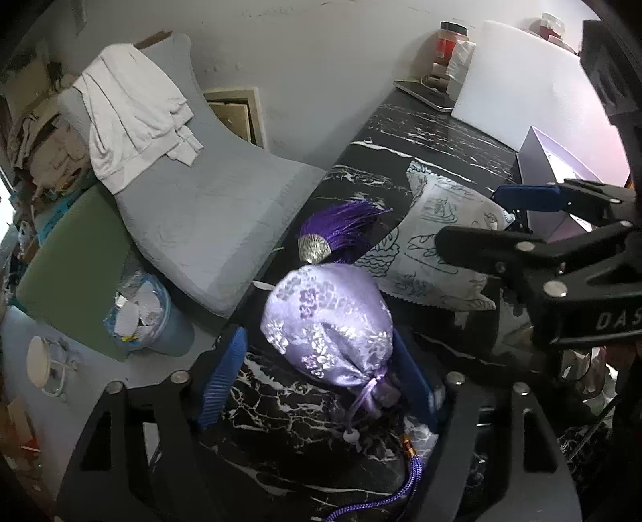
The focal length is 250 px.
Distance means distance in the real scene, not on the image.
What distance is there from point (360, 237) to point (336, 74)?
603mm

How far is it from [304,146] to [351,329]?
30.77 inches

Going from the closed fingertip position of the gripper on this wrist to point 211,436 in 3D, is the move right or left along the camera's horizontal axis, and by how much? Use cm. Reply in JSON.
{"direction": "left", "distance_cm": 5.9}

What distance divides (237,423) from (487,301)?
6.10 inches

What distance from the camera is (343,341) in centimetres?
9.5

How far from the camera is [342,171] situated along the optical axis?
21.9cm

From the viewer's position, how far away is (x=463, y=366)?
0.12m

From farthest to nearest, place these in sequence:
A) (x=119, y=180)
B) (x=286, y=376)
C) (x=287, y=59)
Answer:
(x=287, y=59) > (x=119, y=180) > (x=286, y=376)

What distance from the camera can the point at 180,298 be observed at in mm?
804

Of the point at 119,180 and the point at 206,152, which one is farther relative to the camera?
the point at 206,152

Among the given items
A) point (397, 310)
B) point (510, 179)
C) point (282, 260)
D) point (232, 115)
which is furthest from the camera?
point (232, 115)

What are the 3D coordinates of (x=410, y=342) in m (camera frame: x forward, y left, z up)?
(0.092, -0.038, -0.034)

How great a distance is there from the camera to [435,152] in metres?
0.24

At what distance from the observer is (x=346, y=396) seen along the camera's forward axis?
0.383 ft

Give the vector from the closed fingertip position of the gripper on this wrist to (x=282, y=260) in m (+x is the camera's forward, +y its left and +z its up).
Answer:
(0.036, 0.024, 0.034)

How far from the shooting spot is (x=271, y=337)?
104 mm

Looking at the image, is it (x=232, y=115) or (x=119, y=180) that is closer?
(x=119, y=180)

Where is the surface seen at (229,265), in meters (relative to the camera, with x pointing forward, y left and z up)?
(0.511, 0.192, -0.013)

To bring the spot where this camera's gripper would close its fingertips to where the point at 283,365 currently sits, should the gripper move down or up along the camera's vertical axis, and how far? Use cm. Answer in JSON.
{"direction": "down", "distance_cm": 2.4}

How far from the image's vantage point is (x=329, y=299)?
102mm

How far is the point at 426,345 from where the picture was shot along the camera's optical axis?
0.13m

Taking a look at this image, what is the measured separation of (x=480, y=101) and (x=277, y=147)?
2.278 feet

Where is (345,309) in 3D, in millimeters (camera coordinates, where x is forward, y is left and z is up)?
(100, -11, -21)

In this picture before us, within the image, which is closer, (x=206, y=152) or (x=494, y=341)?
(x=494, y=341)

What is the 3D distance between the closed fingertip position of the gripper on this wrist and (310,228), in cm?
5.4

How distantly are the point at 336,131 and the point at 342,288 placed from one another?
0.69m

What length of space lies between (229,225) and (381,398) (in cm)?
54.5
